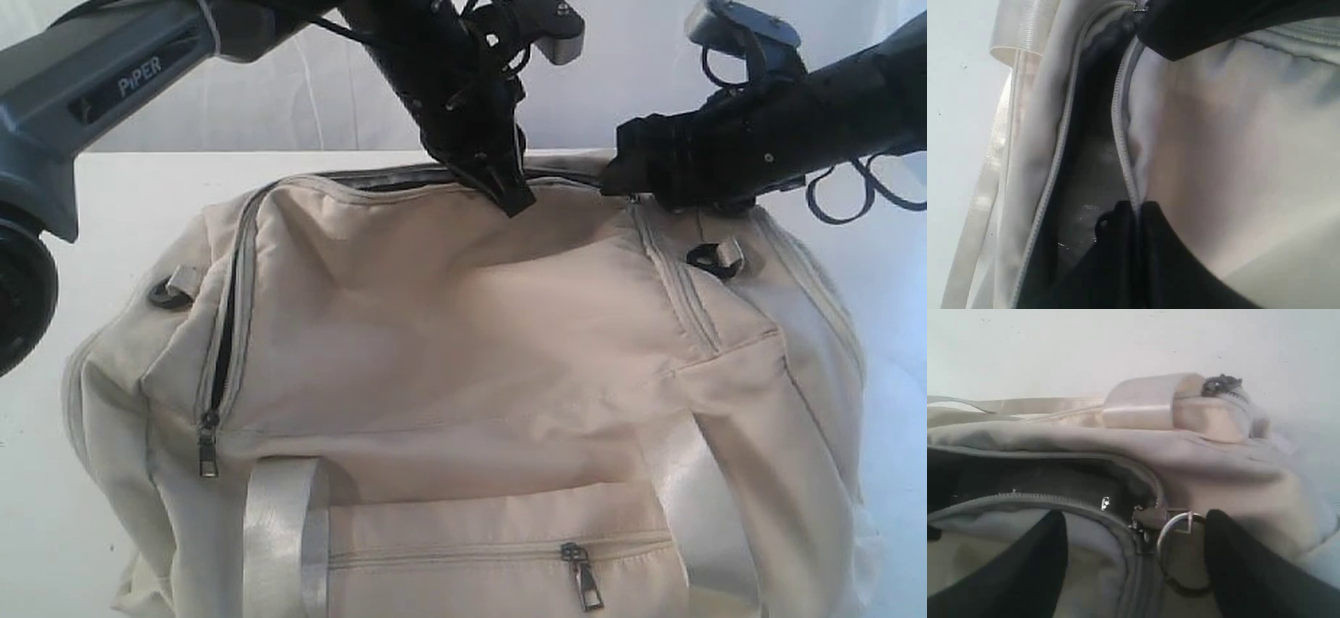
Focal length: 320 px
Q: Depth to the spot at <1227, 469>, please. Measure in cm.
A: 12.3
Q: distance camera the spot at <1185, 471>
Measure in cm.
A: 13.0
Q: What is the distance between the duffel bag @ <1223, 470> and the spot at <1031, 345>, measured point to point in cm?
A: 38.7
Q: Does the camera see the spot at <955, 339> from a shorter distance than the duffel bag @ <1223, 470>?
A: No
Q: What is the depth separation between the spot at <978, 503> and the spot at <1232, 357>, the farther of the two in cm?
A: 16.9
Q: Is the spot at <1031, 345> further back in the scene than the spot at <1024, 572>?
A: Yes
